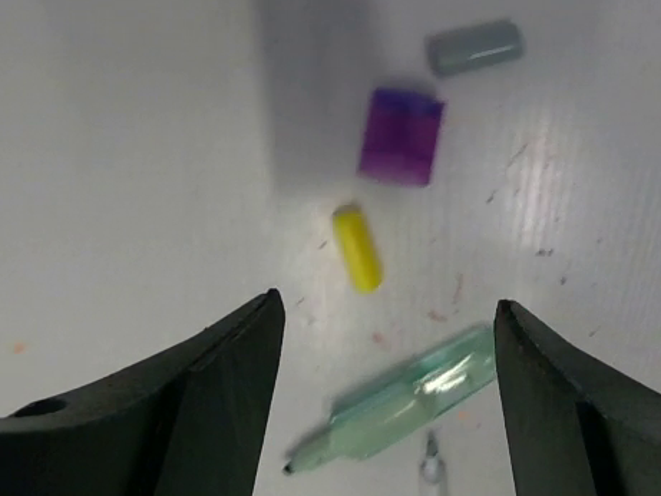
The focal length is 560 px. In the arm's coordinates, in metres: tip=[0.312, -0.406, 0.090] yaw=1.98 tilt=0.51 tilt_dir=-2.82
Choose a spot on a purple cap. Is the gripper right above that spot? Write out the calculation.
Purple cap: pixel (405, 118)
Where the gripper would land: (389, 219)
Error right in the image ≈ 0.006 m
Error up in the image ≈ 0.041 m
Image right, in the arm's axes = (cos(yaw), sin(yaw)) = (cos(1.98), sin(1.98)) = (-0.398, 0.917)
Image up, in the arm's axes = (-sin(yaw), cos(yaw)) = (-0.917, -0.398)
Move = error right · image right + error up · image up = 0.006 · (-0.398, 0.917) + 0.041 · (-0.917, -0.398) = (-0.040, -0.011) m
Target = tip + move = (0.312, -0.406) + (-0.040, -0.011) = (0.272, -0.417) m
Distance to move = √((-0.040)² + (-0.011)²) = 0.041 m
Lined up (within 0.02 m)? 0.041 ≥ 0.02, so no
